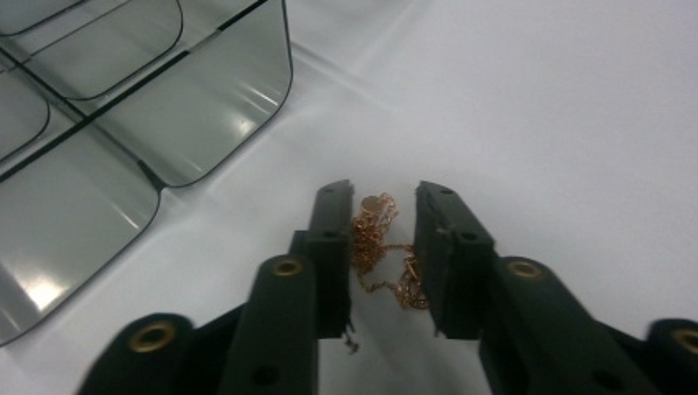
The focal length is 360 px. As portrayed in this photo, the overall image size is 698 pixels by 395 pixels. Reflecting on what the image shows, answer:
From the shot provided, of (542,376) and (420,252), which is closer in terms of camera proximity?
(542,376)

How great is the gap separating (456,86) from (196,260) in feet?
0.384

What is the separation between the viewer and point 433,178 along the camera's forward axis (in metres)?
0.124

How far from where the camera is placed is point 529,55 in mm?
156

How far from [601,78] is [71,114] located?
211 mm

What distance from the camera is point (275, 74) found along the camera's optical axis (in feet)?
0.478

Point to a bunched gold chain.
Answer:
(379, 247)

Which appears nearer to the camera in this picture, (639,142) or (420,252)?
(420,252)

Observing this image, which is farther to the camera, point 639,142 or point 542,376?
point 639,142

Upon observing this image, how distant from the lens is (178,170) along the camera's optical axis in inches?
4.77

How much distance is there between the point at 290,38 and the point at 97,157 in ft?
0.296

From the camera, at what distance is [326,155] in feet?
0.418

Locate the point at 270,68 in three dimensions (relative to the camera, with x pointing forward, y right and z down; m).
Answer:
(0.148, -0.032, -0.053)

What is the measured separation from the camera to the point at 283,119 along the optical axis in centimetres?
13.5

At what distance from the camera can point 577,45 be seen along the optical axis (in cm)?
16.0

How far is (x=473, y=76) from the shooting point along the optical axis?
149 millimetres

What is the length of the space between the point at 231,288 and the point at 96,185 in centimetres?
6.0

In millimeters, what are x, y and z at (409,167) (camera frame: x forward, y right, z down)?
(126, 21, -11)
